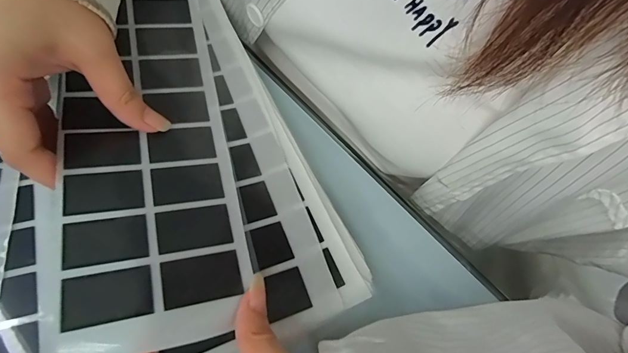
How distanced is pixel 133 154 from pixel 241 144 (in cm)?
6.8

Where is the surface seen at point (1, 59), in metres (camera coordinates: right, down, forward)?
(-0.145, -0.054, 0.154)

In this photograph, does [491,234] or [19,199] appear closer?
[19,199]

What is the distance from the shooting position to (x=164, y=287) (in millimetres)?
176

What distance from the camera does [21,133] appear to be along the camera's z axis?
166mm

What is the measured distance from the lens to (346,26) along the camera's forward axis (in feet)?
0.74

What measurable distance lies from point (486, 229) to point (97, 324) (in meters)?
0.27

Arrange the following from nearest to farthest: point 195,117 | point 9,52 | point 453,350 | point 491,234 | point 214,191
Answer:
point 9,52, point 453,350, point 214,191, point 195,117, point 491,234

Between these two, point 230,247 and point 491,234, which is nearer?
point 230,247

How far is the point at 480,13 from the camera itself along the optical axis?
0.16m

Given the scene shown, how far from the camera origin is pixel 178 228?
0.636ft

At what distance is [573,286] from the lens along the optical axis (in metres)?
0.54

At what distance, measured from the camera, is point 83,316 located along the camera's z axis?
0.16 meters

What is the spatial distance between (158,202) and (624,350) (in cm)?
27.8

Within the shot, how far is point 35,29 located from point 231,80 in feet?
0.40

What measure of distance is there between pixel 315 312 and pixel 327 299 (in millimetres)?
11

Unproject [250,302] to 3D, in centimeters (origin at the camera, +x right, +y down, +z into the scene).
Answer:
(-3.3, 6.4, 18.1)

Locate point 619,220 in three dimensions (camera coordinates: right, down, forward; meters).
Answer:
(0.169, 0.025, 0.218)

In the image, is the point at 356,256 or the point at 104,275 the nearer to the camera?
the point at 104,275

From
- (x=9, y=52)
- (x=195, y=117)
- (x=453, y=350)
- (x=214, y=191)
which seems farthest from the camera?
(x=195, y=117)

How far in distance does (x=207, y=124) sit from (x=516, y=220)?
8.88 inches

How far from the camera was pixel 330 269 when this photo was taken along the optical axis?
22.3cm

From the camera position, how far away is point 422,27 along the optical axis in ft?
0.62
